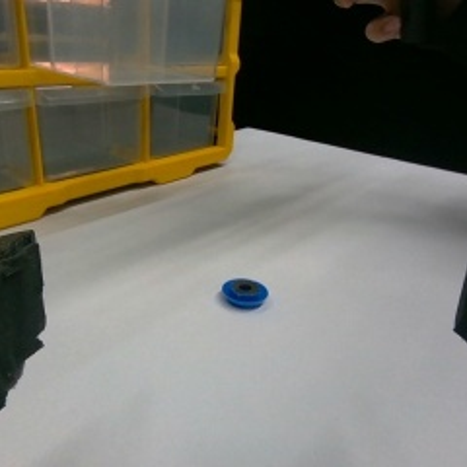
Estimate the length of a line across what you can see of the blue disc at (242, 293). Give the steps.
True size ≈ 2.8 cm
Opposite edges: (222, 293), (267, 293)
Size in pixels = 267 − 222 = 45 px
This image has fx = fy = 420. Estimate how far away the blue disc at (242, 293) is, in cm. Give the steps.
Distance = focal length × true size / size in pixels = 420 × 2.8 / 45 = 26.1 cm
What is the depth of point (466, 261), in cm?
34.5
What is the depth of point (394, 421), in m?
0.192
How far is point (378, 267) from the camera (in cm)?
32.3
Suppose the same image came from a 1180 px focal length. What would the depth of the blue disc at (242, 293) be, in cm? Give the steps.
Distance = focal length × true size / size in pixels = 1180 × 2.8 / 45 = 73.4 cm
